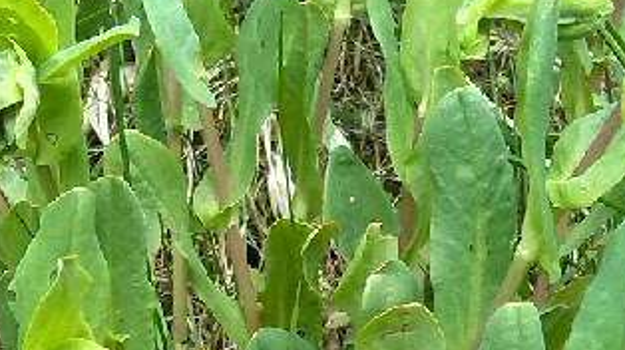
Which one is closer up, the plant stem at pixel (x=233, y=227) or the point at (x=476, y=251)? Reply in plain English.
It looks like the point at (x=476, y=251) is nearer.
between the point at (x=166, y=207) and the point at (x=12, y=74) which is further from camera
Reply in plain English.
Looks like the point at (x=166, y=207).
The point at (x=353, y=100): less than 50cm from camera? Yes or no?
No.
